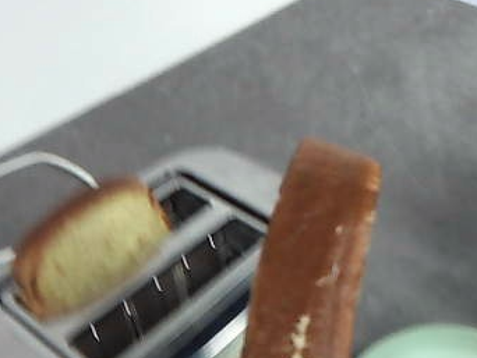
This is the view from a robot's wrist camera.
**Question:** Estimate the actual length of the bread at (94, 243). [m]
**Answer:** ~0.100 metres.

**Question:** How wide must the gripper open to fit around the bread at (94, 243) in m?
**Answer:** ~0.061 metres.

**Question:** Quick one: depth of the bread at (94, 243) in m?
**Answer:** ~0.398 metres.

